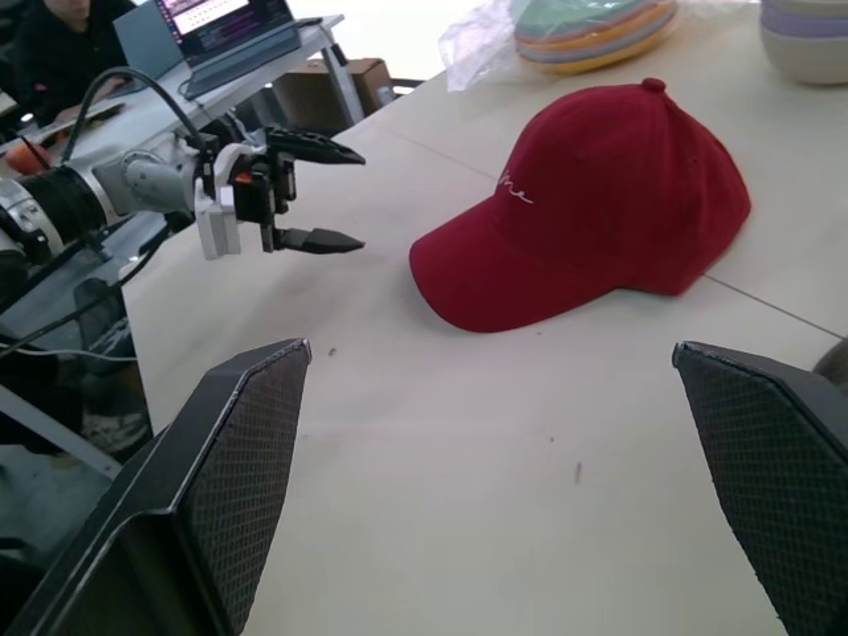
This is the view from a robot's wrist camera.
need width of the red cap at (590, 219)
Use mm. 135
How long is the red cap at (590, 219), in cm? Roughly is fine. 20
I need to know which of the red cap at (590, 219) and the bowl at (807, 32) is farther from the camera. bowl
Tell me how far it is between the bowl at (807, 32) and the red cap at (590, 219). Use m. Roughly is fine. 0.27
